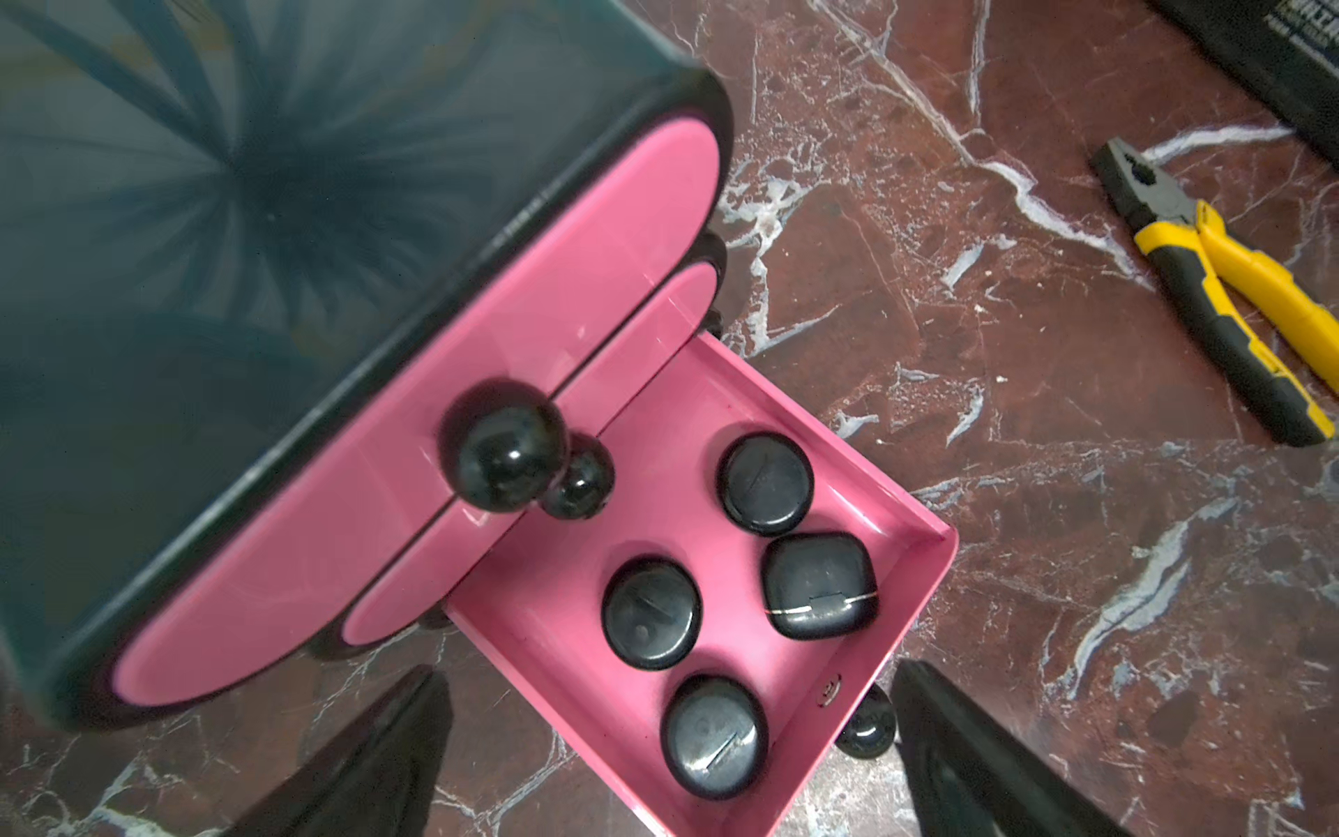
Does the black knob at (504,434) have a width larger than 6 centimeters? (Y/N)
N
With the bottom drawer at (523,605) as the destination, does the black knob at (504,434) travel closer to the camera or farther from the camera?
farther
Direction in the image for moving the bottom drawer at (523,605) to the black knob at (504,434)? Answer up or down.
up
